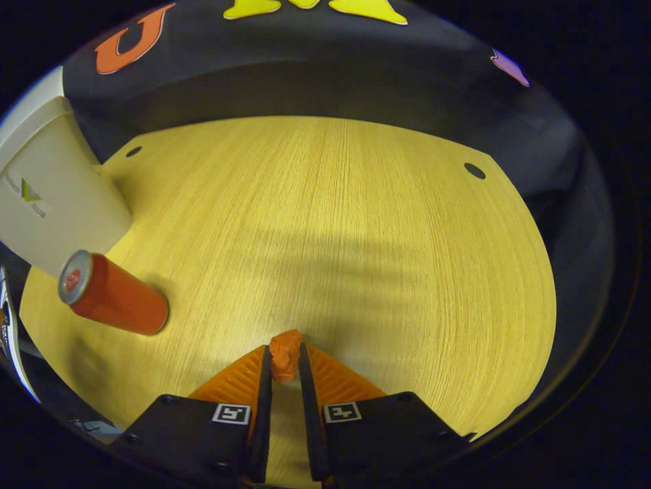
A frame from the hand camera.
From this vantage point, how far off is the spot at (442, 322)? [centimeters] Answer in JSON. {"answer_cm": 19.5}
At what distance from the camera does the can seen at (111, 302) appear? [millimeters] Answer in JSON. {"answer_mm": 89}
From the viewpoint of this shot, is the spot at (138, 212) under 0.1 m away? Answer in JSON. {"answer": false}
